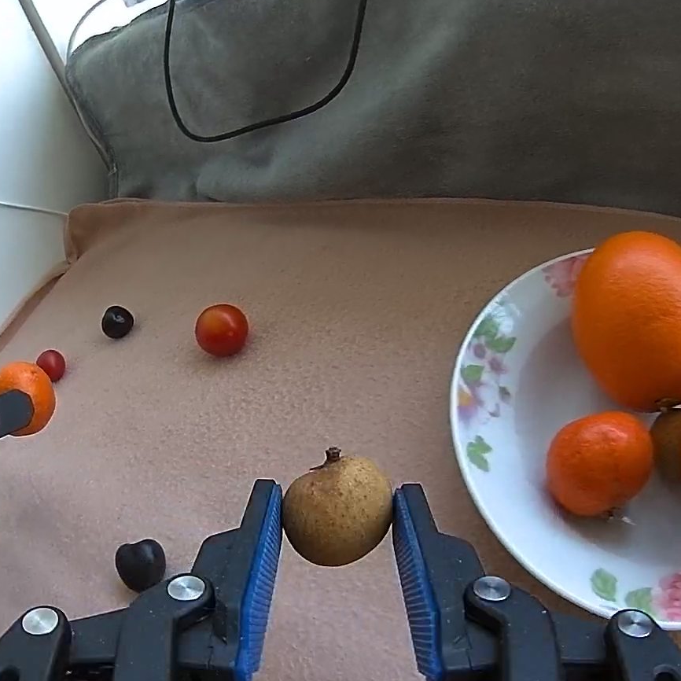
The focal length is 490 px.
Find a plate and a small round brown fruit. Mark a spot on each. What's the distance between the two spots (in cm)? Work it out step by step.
Plate: pixel (495, 380), depth ≈ 19.3 cm
Small round brown fruit: pixel (336, 510), depth ≈ 11.1 cm
Gap across the image ≈ 7.2 cm
Depth gap = 19.3 - 11.1 = 8.2 cm
Distance = sqrt(gap across the image^2 + depth gap^2) = sqrt(7.2^2 + 8.2^2) = 10.9 cm
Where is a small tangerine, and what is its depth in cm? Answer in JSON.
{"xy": [598, 464], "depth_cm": 14.0}
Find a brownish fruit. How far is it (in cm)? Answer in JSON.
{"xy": [669, 440], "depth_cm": 14.5}
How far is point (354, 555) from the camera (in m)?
0.112
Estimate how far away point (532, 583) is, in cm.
15.4
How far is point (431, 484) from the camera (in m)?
0.196
